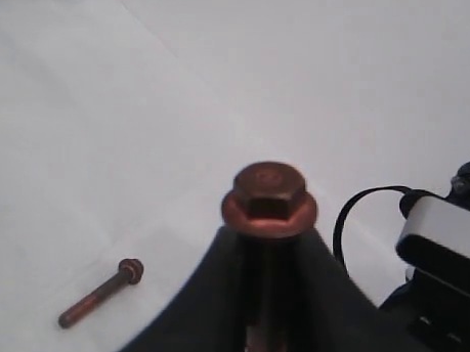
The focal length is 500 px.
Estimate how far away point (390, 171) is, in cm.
67.0
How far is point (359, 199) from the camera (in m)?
0.69
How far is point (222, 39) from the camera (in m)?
0.70
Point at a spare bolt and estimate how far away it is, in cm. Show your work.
Location: (99, 294)
Edges: (65, 328), (140, 262)
Apparent size = √((140 − 65)² + (328 − 262)²) = 100 px
Actual size ≈ 7.2 cm
Depth = focal length × actual size / apparent size = 500 × 7.2 / 100 = 36.0 cm
